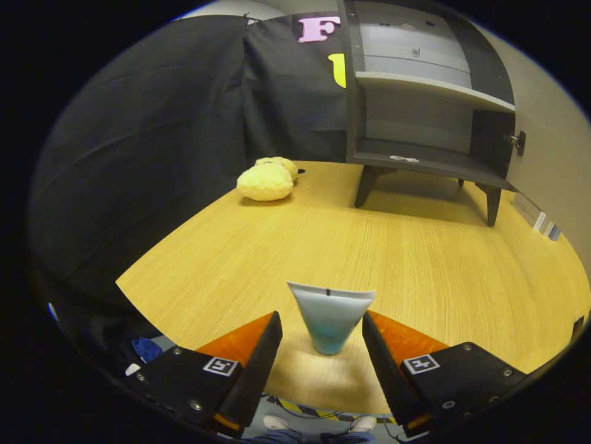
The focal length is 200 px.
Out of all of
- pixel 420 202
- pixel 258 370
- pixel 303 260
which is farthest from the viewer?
pixel 420 202

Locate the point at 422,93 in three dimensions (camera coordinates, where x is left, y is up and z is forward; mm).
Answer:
(-296, 382, 329)

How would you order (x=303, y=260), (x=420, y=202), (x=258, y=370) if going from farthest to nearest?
(x=420, y=202) > (x=303, y=260) > (x=258, y=370)

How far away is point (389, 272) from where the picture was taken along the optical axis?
0.24m

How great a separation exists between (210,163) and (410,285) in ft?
3.02

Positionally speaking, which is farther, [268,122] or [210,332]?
[268,122]

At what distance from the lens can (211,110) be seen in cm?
74.0

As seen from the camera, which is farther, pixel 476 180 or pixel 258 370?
pixel 476 180

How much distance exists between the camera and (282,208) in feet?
1.41

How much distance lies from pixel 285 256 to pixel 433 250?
0.758 ft

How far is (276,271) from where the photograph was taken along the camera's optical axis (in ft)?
0.89

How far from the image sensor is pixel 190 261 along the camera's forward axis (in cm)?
31.0

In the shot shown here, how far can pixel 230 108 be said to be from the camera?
2.622 ft

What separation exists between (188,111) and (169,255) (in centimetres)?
74.7

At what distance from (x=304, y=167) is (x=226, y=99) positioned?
609 millimetres

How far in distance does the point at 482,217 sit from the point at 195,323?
0.59m

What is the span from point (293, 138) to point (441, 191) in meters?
0.67

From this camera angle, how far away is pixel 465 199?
1.281 feet

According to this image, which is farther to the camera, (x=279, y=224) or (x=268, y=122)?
(x=268, y=122)

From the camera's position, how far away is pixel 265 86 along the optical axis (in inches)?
29.65

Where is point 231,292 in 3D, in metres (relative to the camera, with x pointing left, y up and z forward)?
(0.087, -0.104, 0.243)

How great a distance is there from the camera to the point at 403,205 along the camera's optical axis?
38.9 cm

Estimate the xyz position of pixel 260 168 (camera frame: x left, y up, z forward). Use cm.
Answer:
(8.1, 13.8, 43.5)
